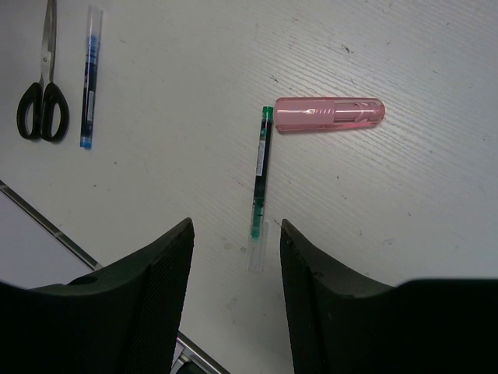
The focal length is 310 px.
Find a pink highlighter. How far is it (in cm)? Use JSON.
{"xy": [331, 114], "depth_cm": 23.8}
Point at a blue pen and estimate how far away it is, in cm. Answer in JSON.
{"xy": [90, 78], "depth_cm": 30.9}
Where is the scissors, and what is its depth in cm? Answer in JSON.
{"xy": [43, 101], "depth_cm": 32.4}
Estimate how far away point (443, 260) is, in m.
0.230
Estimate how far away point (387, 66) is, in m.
0.235
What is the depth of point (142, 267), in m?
0.086
